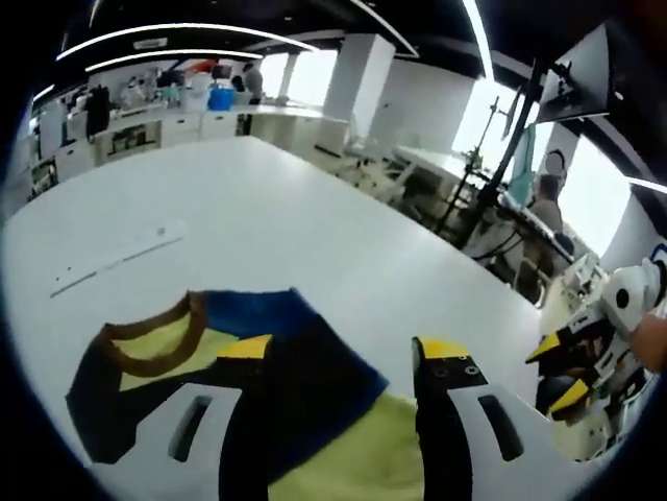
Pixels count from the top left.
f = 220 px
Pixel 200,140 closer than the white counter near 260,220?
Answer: no
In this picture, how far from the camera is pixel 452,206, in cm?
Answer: 152.5 cm
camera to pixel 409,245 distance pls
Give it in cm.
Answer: 41.6 cm
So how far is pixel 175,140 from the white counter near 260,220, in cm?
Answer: 192.2 cm
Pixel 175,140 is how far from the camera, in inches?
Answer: 54.6 in
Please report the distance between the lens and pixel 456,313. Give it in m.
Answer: 0.293 m
